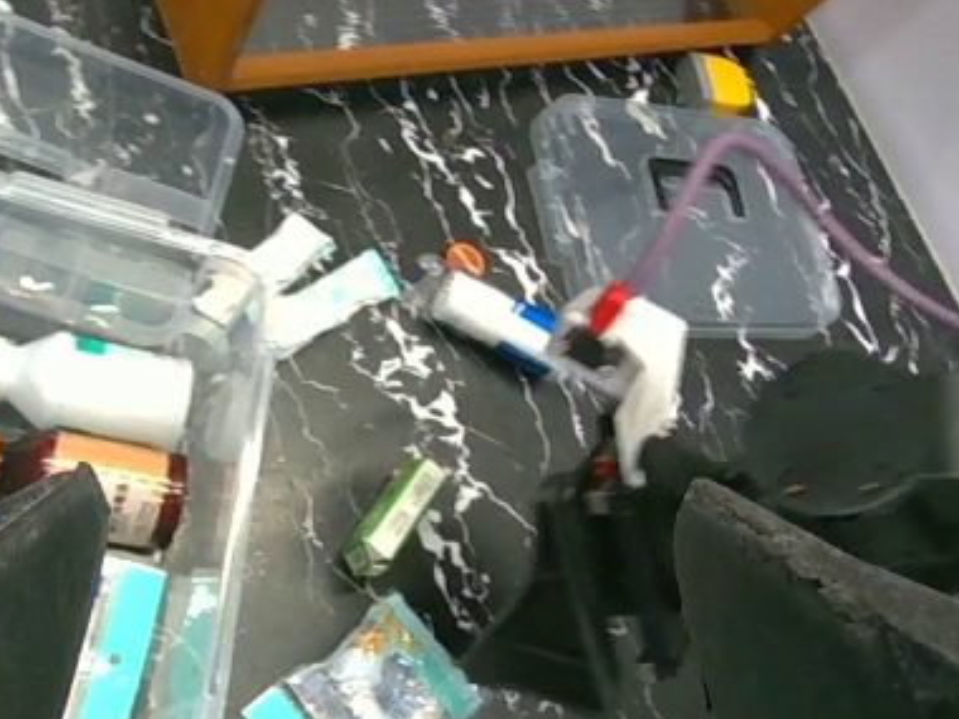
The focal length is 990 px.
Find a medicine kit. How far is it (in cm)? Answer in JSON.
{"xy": [6, 190], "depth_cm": 37.2}
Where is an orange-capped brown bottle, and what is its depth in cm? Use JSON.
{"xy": [142, 480], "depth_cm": 42.9}
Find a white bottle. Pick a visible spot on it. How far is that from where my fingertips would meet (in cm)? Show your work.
Where the fingertips would meet: at (383, 493), depth ≈ 14.9 cm
White bottle: at (79, 384), depth ≈ 43.6 cm
Forward = object depth - fingertip depth = 43.6 - 14.9 = 28.7 cm
Right of the fingertips ≈ -13.7 cm
Down from the fingertips ≈ -1.1 cm
Straight-line distance = √(forward² + right² + down²) = √(28.7² + (-13.7)² + (-1.1)²) = 31.8 cm
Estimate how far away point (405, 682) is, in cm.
47.8
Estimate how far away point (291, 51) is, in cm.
57.5
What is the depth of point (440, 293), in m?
0.562
